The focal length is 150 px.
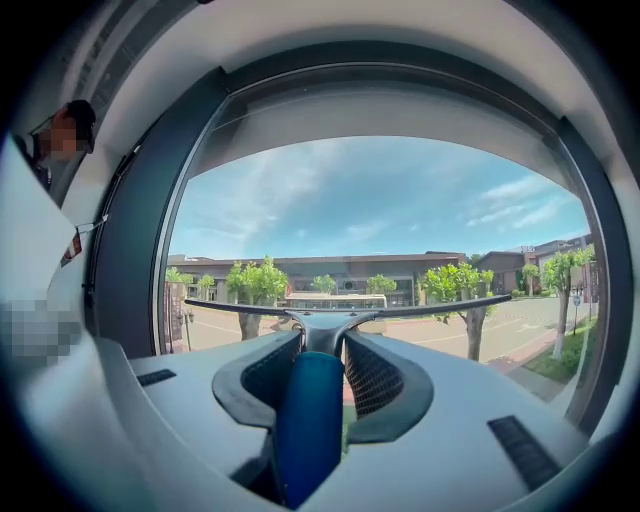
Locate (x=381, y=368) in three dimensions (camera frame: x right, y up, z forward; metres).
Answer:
(0.028, -0.054, 0.063)

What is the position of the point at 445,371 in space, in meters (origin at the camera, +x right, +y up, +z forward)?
(0.052, -0.049, 0.045)

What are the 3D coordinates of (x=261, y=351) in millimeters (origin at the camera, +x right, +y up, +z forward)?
(-32, -46, 65)

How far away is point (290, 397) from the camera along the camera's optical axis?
0.067 metres

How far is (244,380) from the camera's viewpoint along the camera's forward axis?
0.155 ft

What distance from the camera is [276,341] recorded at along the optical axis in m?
0.077

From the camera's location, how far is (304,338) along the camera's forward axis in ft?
0.312

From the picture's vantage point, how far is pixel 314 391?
0.070 metres

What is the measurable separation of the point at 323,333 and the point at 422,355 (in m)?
0.062

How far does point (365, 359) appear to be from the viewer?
75 mm

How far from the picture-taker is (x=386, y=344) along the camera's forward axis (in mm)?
73

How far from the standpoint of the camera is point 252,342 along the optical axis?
70mm

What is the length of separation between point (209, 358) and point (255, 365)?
0.84 inches

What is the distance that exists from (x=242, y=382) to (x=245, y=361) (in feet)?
0.035

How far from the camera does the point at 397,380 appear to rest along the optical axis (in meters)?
0.052

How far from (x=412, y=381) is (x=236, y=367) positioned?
7.3cm
